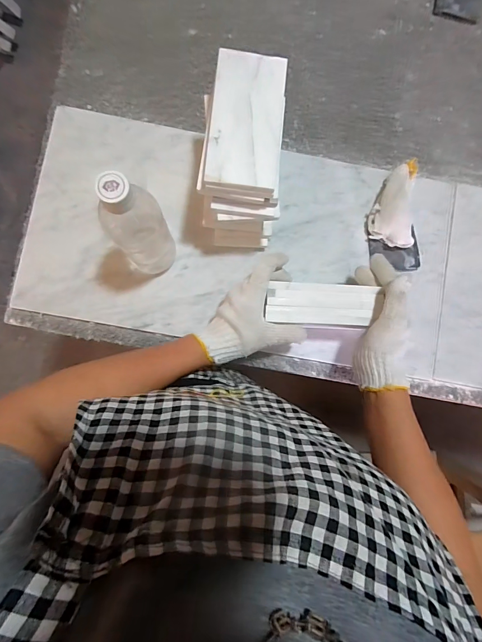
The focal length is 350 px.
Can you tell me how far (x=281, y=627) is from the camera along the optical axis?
0.15m

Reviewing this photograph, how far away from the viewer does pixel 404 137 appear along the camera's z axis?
1.835 feet

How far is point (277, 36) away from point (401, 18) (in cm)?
21.7

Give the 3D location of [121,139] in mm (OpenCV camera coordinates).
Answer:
(-177, -269, 524)

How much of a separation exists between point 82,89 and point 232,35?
250 millimetres

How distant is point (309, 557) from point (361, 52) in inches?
27.21

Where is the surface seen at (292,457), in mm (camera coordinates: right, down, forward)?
(32, 86, 224)

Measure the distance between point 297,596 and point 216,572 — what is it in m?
0.04

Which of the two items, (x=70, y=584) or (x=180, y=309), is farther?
(x=180, y=309)

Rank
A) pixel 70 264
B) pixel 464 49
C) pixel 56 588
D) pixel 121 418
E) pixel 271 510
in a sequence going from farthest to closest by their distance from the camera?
pixel 464 49
pixel 70 264
pixel 121 418
pixel 271 510
pixel 56 588

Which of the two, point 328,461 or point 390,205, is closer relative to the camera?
point 328,461

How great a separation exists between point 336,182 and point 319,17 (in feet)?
0.94

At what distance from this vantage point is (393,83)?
0.57m

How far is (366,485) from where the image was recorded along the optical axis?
231 millimetres

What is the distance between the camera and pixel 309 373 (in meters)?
0.52

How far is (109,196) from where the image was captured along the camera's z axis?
30.2 cm

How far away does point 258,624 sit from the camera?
153 mm

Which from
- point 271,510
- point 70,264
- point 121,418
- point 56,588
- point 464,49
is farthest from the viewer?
point 464,49

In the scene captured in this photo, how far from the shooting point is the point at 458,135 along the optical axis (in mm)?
566

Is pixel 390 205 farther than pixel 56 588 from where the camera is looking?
Yes

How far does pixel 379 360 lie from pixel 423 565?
235mm

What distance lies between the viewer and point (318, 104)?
1.821 feet

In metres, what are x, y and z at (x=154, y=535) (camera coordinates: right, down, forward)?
(-0.039, 0.098, 0.161)
